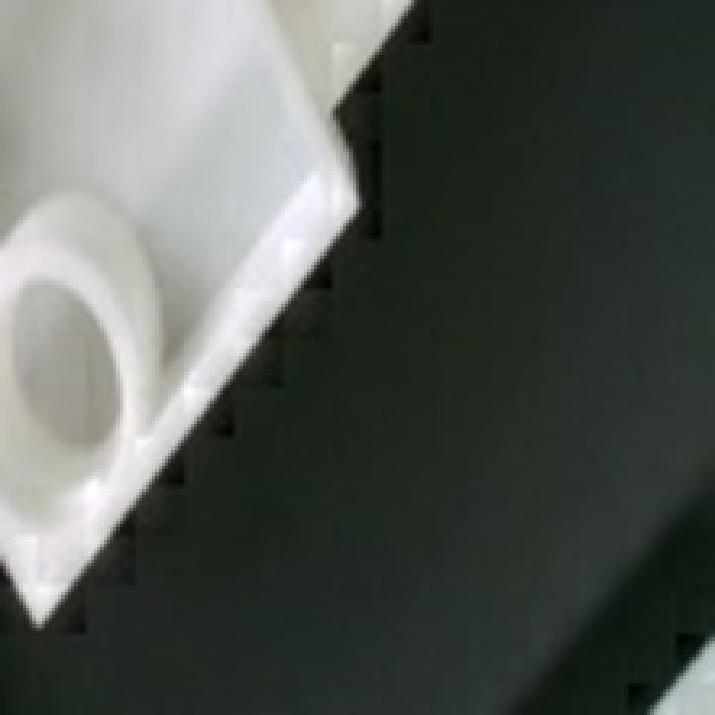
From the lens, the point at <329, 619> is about 21 cm away.
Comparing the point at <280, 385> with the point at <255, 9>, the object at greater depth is the point at <280, 385>.
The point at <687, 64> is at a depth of 19 cm.
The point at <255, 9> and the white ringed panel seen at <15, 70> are 5 cm apart.
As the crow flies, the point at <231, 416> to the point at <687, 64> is 10 cm.
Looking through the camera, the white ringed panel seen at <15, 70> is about 18 cm away.
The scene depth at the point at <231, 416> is 20 cm.
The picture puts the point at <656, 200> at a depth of 20 cm.
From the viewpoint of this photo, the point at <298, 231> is 17 cm away.
